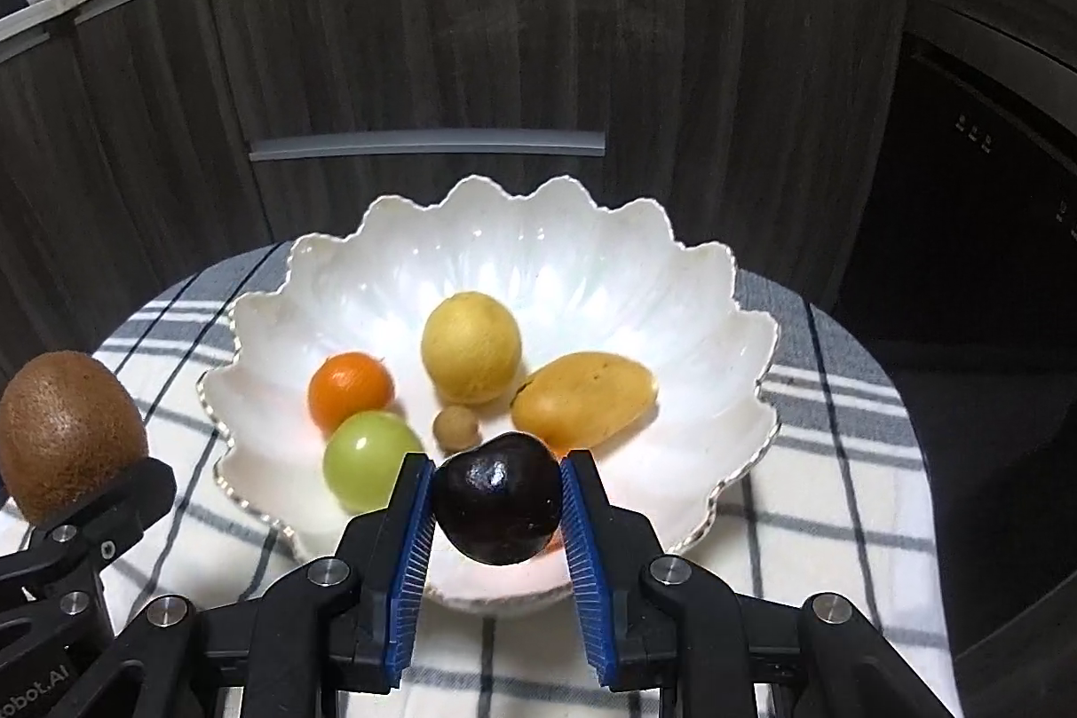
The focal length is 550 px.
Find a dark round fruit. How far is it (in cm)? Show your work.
Location: (494, 496)
Edges: (442, 528), (559, 477)
Apparent span = √((559 − 442)² + (528 − 477)²) = 128 px
Actual span ≈ 2.7 cm
Distance from the camera = focal length × actual span / apparent span = 550 × 2.7 / 128 = 11.6 cm
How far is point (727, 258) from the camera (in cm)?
28.2
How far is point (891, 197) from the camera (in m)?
0.579
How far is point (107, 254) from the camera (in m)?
0.937
